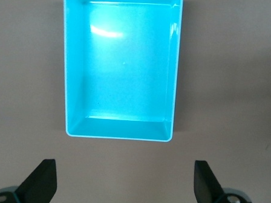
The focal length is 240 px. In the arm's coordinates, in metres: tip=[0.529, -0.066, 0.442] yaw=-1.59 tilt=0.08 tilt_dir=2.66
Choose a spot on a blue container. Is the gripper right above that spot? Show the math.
Blue container: pixel (173, 59)
Going straight down, the gripper lands at: (142, 82)
Offset right in the image ~ 0.074 m
Offset up in the image ~ 0.061 m
Image right, in the arm's axes = (cos(yaw), sin(yaw)) = (cos(-1.59), sin(-1.59)) = (-0.019, -1.000)
Image up, in the arm's axes = (-sin(yaw), cos(yaw)) = (1.000, -0.019)
Move = offset right * image right + offset up * image up = 0.074 * (-0.019, -1.000) + 0.061 * (1.000, -0.019) = (0.060, -0.075) m
New position = tip + move = (0.529, -0.066) + (0.060, -0.075) = (0.589, -0.141) m
Distance to move = sqrt(0.060**2 + (-0.075)**2) = 0.096 m
Lined up (within 0.02 m)? 0.096 >= 0.02, so no
